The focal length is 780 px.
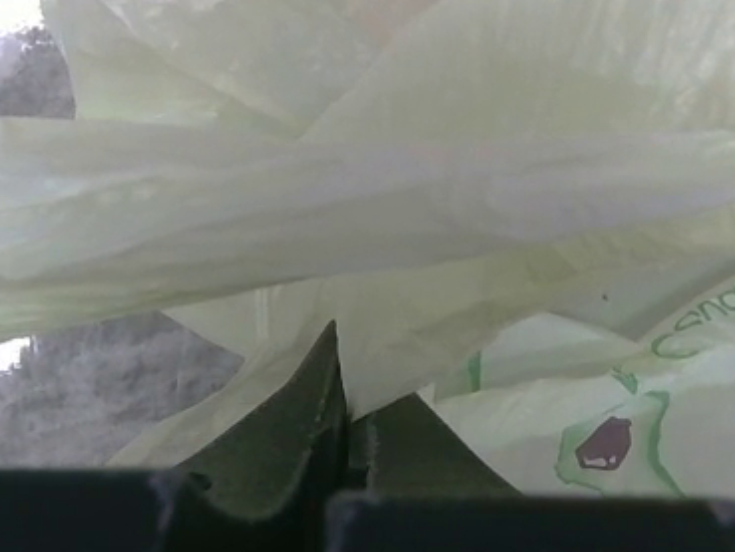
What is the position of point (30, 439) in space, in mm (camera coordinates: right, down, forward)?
(-104, 50, 244)

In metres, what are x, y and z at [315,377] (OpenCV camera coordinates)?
(-0.007, 0.015, 0.115)

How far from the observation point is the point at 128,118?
21.0 cm

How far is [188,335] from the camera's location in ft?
0.821

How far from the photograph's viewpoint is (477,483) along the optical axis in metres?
0.079

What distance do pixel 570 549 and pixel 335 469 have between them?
0.055 meters

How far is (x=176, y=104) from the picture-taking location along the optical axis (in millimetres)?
213

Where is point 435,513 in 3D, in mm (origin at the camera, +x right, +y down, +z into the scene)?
(3, 10, 33)

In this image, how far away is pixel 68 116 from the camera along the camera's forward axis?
227 mm

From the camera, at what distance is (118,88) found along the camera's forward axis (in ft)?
0.691

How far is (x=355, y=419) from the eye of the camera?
99mm

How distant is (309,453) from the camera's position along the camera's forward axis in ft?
0.280

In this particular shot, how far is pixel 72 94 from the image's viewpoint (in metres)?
0.226
